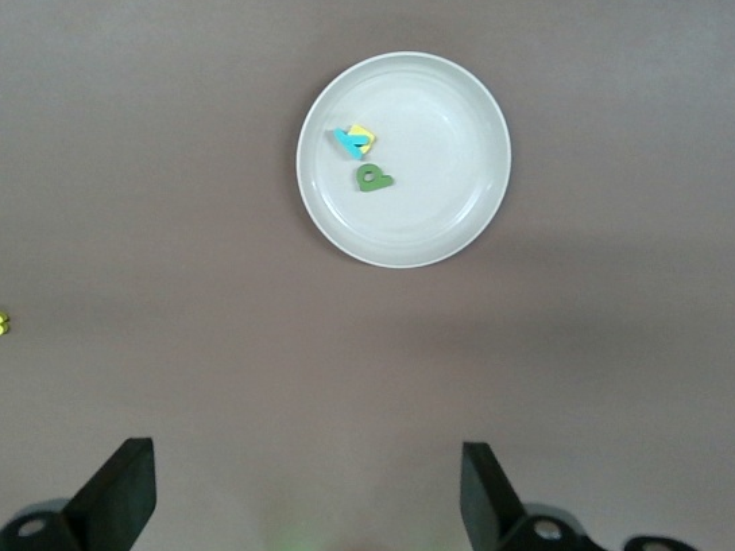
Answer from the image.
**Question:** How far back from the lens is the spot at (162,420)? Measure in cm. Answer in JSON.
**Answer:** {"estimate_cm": 58.0}

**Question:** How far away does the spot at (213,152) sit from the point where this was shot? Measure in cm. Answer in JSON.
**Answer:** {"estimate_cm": 49.4}

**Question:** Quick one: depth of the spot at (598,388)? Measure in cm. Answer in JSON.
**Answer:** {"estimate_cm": 59.0}

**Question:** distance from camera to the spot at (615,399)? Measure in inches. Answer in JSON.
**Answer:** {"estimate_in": 23.4}

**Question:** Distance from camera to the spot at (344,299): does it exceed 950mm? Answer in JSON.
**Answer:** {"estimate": false}

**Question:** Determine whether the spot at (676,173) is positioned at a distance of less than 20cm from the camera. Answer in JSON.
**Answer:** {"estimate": false}

